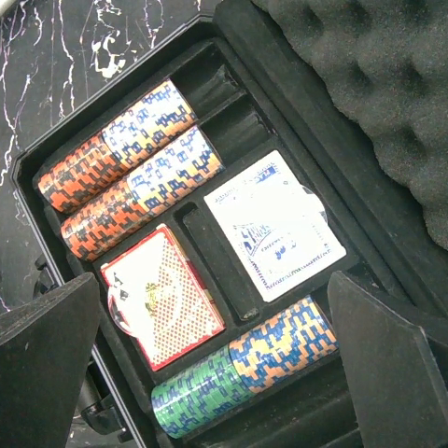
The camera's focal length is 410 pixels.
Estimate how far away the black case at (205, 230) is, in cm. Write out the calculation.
True span ≈ 30.3 cm
Edge pixels: (98, 92), (355, 423)
Apparent span = √((355 - 98)² + (423 - 92)²) = 419 px
Distance = focal length × true span / apparent span = 410 × 30.3 / 419 = 29.6 cm
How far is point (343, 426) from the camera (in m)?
0.270
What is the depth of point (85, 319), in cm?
13.1
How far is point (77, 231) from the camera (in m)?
0.310
